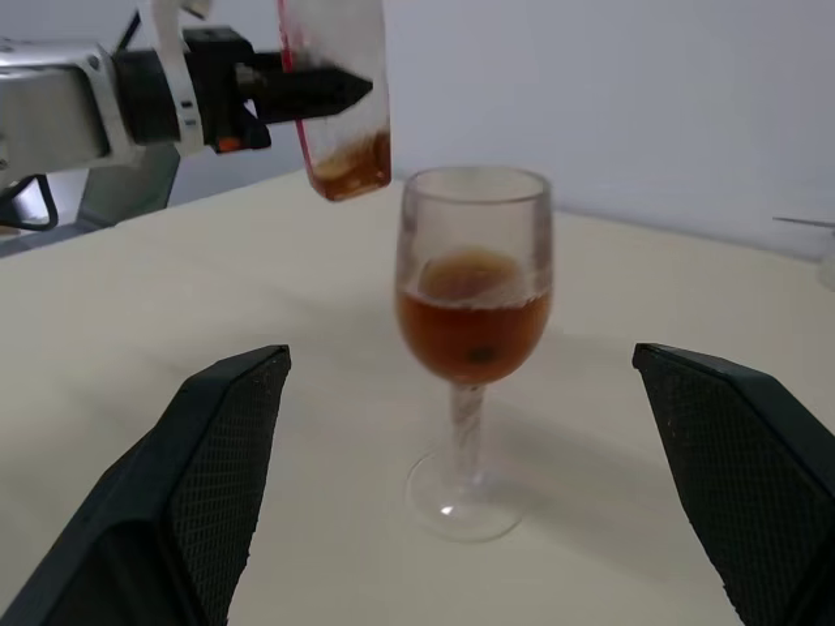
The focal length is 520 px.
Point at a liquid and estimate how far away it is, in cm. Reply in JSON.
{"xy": [471, 325], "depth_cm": 19.4}
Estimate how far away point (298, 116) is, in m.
0.282
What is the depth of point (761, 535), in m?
0.067
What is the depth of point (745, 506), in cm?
7.0
